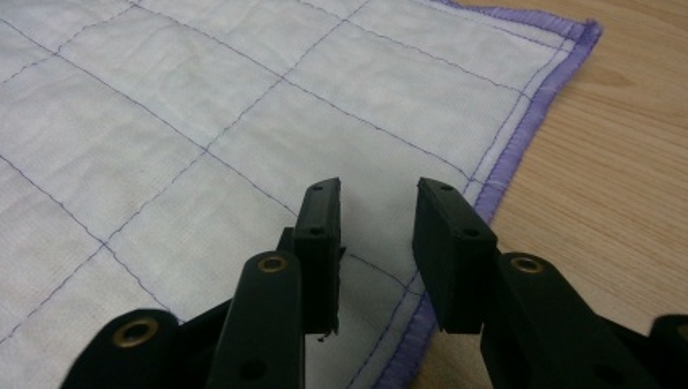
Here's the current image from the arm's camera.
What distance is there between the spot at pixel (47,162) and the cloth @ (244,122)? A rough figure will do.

7 centimeters

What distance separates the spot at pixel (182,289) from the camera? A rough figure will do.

11 centimeters

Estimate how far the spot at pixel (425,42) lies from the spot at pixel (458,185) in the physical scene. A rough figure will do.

8 centimeters

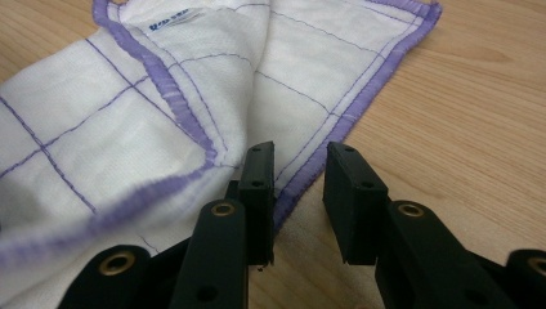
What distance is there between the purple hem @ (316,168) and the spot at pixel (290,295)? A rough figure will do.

5 centimeters

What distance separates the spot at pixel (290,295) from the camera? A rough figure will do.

9 centimeters

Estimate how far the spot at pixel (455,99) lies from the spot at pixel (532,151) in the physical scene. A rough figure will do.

4 centimeters

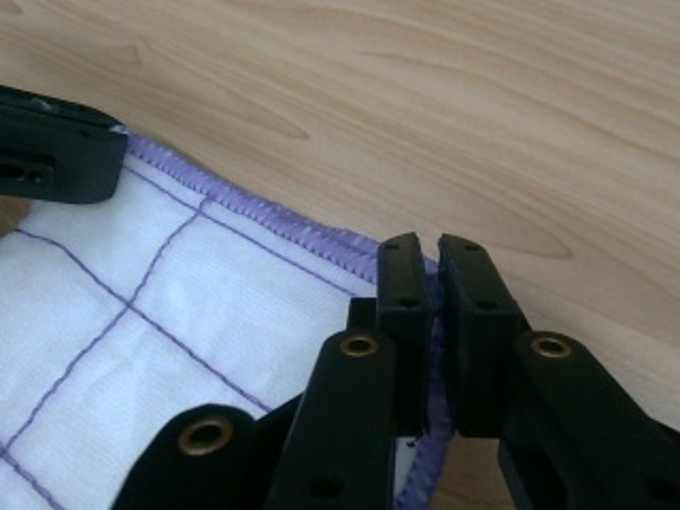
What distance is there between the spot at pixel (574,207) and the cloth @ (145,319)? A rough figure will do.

13 centimeters

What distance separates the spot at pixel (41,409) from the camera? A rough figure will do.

12 centimeters

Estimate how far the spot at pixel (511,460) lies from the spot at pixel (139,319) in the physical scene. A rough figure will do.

11 centimeters

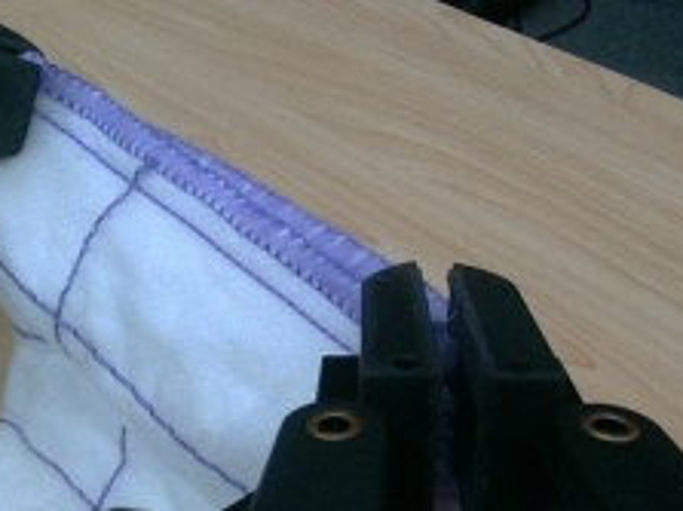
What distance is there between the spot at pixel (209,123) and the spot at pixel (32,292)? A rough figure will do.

21 centimeters

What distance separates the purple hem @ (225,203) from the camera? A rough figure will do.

12 centimeters

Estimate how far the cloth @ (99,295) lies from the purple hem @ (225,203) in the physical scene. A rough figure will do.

3 centimeters

